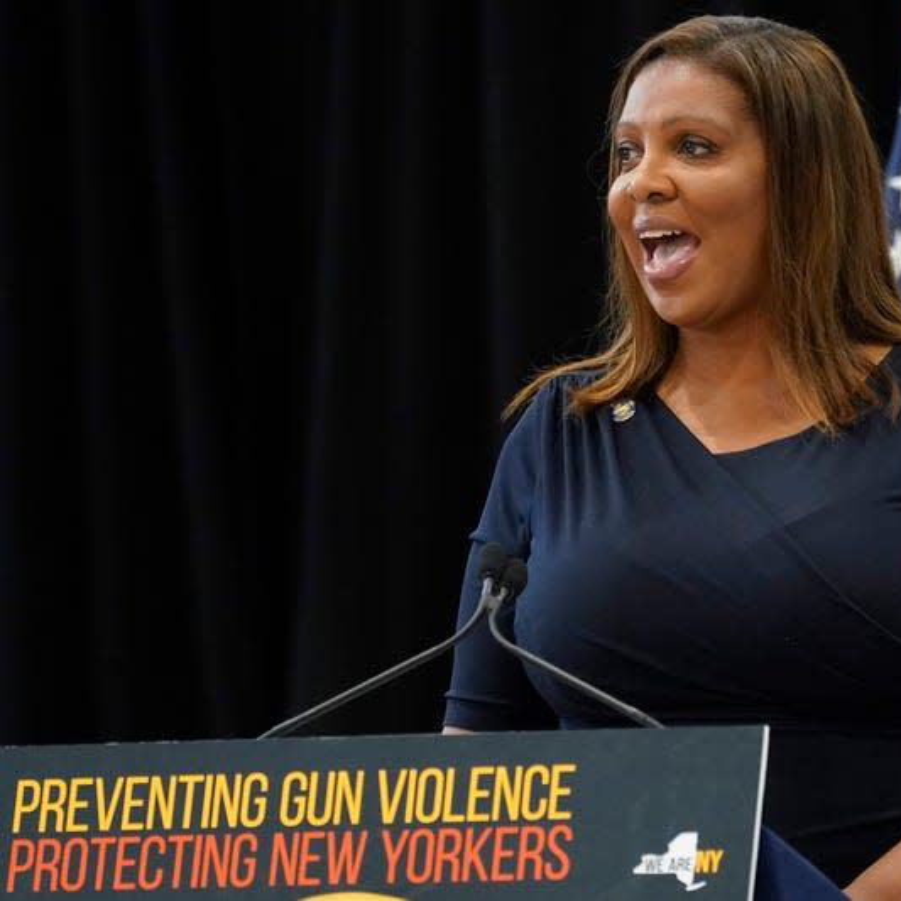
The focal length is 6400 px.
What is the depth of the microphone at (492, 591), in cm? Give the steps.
Opposite edges: (278, 737), (506, 552)
Actual size parallel to the image plane ~ 18.8 cm
Size in the image = sqrt((506 - 278)**2 + (737 - 552)**2) = 294 px
Distance from the camera = focal length * actual size / size in the image = 6400 * 18.8 / 294 = 409.3 cm
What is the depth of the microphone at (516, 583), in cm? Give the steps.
Opposite edges: (494, 550), (645, 727)
Actual size parallel to the image plane ~ 14.9 cm
Size in the image = sqrt((645 - 494)**2 + (727 - 550)**2) = 233 px
Distance from the camera = focal length * actual size / size in the image = 6400 * 14.9 / 233 = 409.3 cm
